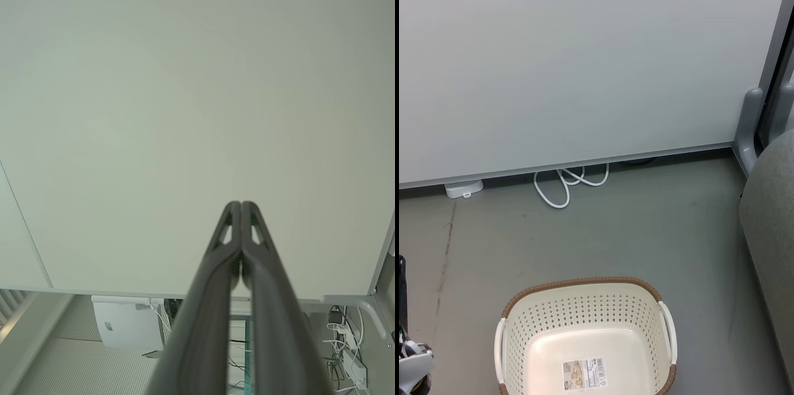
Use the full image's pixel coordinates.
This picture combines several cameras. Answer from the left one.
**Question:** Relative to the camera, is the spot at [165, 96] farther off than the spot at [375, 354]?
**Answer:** No

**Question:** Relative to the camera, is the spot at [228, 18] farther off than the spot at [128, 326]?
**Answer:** No

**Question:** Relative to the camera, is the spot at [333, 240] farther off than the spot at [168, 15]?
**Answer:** Yes

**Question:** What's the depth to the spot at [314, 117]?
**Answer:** About 25.0 inches

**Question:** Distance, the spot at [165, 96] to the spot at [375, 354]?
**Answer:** About 48.2 inches

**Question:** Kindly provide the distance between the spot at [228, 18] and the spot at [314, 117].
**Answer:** About 11.8 inches

